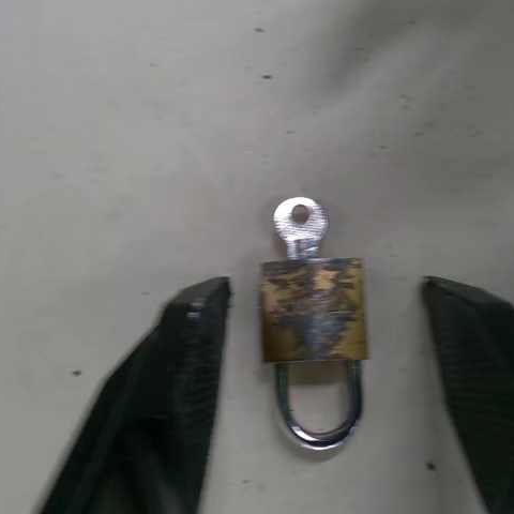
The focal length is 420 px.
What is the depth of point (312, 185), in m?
0.102
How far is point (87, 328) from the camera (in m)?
0.099
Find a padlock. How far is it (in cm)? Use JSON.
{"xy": [312, 295], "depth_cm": 9.8}
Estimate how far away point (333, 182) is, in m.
0.102
